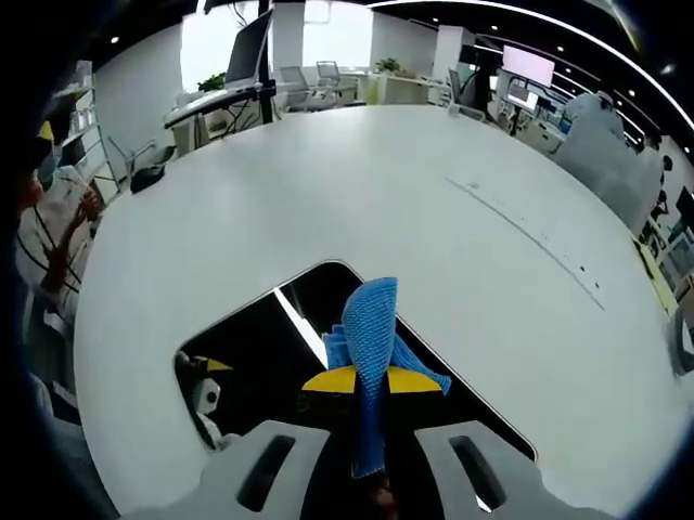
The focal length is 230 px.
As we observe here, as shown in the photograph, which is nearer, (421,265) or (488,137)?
(421,265)

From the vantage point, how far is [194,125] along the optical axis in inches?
23.24

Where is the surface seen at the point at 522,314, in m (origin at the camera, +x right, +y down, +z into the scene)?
(0.141, 0.043, 0.160)

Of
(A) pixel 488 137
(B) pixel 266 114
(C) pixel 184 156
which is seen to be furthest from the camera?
(B) pixel 266 114

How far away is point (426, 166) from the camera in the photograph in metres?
0.319

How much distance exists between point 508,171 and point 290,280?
0.439 m

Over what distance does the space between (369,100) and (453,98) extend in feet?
7.329

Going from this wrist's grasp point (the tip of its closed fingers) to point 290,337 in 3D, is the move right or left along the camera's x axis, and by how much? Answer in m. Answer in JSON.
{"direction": "left", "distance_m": 0.057}

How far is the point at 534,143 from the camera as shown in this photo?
1663 mm

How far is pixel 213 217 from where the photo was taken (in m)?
0.223

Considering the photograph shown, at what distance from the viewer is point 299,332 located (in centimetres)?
14.2

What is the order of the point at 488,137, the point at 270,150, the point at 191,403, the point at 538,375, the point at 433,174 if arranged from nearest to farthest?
the point at 191,403 → the point at 538,375 → the point at 433,174 → the point at 270,150 → the point at 488,137

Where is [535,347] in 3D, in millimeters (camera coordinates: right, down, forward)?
(145, 68, 139)

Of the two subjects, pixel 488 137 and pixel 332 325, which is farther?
pixel 488 137

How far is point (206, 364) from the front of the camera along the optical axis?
119mm

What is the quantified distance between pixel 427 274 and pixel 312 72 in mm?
4010

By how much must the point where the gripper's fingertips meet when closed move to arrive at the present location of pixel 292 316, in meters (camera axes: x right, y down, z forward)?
(-0.058, -0.020, 0.021)

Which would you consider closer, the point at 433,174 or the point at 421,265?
the point at 421,265

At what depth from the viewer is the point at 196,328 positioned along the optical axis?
139 millimetres

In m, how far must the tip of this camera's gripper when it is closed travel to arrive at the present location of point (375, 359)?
0.030

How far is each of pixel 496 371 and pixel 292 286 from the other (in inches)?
6.42

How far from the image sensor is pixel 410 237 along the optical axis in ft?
0.691

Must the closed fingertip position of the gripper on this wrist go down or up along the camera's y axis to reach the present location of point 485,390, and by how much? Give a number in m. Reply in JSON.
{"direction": "down", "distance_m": 0.030}

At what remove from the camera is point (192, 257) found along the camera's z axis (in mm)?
183

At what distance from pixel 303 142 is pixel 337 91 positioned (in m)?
3.857

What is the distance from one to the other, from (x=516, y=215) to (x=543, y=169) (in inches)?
15.06

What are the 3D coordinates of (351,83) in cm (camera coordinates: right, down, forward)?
(-15.0, -327.5, 317.8)
